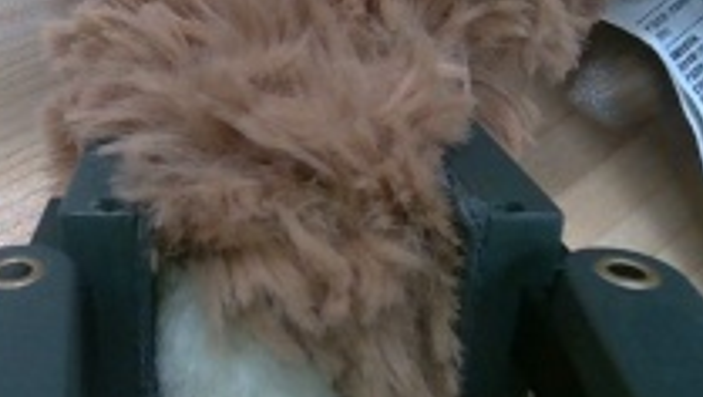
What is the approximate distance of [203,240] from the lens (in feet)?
0.254

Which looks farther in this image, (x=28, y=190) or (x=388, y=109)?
(x=28, y=190)

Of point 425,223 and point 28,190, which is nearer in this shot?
point 425,223

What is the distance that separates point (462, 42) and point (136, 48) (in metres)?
0.041

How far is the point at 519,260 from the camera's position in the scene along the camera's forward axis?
8.0 centimetres

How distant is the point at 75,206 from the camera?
74 millimetres

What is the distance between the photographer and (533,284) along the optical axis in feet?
0.266

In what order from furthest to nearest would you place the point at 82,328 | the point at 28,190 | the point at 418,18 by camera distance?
the point at 28,190
the point at 418,18
the point at 82,328

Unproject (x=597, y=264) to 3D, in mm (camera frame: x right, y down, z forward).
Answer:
(24, 7, 79)

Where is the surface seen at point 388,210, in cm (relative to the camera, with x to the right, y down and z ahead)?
(0.4, 0.1, 8.0)

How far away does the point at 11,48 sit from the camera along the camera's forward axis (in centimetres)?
14.2

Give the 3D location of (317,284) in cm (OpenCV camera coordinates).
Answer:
(-0.4, 0.9, 7.6)

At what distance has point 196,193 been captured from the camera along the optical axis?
7.8 centimetres

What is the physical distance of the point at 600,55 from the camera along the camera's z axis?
0.173 meters

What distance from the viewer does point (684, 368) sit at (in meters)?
0.065

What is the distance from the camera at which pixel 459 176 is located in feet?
0.276

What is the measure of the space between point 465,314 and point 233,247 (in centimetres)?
2.6

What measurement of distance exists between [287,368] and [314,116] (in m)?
0.027

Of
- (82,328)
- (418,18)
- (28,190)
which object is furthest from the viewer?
(28,190)

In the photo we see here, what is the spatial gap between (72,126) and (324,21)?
33mm

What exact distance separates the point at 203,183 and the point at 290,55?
1.8cm

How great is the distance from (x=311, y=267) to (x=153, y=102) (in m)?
0.028

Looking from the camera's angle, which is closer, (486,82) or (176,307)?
(176,307)
